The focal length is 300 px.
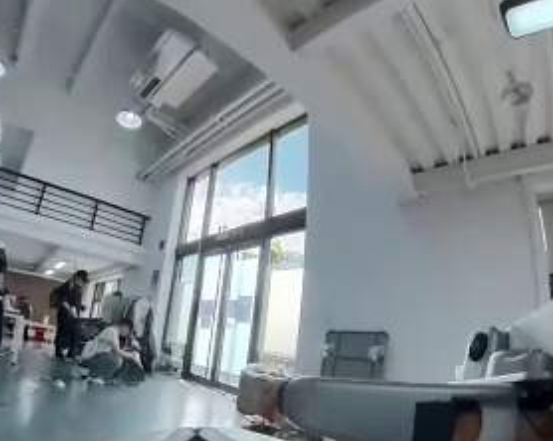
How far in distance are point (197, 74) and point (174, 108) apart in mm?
1486

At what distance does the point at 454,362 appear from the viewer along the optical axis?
2440 millimetres

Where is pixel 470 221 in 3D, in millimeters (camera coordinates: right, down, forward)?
(1848, -50, 2825)

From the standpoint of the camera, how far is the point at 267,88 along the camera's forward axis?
5.062 m

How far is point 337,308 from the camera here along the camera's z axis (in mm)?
3337

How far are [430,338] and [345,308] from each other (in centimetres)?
94.3

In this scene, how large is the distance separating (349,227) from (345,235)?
0.337 feet

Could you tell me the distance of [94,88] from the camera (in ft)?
19.492

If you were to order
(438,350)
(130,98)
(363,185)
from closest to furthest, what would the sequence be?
(438,350)
(363,185)
(130,98)

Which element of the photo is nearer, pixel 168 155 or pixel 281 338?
pixel 281 338

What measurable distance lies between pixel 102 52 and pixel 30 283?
5906 mm

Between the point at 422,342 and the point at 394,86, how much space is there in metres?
2.173

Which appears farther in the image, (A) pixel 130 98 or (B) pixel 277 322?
(A) pixel 130 98

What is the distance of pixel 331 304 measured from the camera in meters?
3.396

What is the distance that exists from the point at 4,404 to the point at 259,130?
547.5 cm

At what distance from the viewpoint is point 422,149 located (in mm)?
2876

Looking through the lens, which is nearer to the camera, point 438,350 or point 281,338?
point 438,350

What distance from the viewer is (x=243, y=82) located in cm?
557.6

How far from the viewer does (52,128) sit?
18.435 feet

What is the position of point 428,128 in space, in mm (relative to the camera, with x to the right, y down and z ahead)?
(1300, -803, 2599)

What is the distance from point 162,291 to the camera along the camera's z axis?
5.866 metres

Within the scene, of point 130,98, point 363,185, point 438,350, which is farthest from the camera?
point 130,98

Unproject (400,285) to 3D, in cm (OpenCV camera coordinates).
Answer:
(126.5, 60.6, 302.0)
